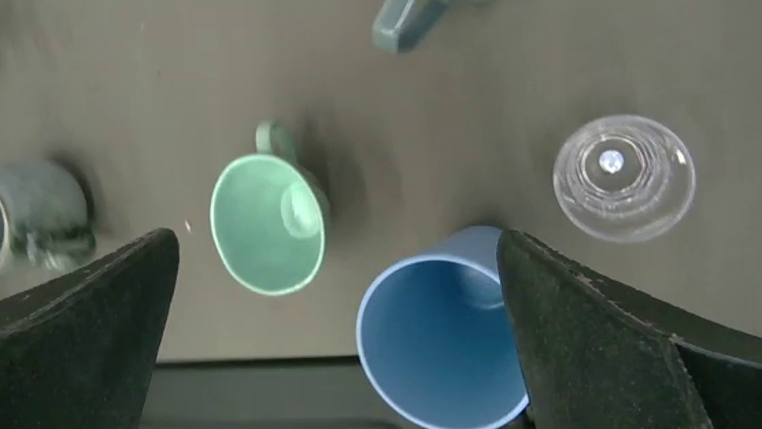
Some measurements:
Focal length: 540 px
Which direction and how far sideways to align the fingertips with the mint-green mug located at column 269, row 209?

Should be 56 millimeters left.

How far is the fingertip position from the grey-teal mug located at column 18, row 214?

379 millimeters.

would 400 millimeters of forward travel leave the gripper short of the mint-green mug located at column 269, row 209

Nope

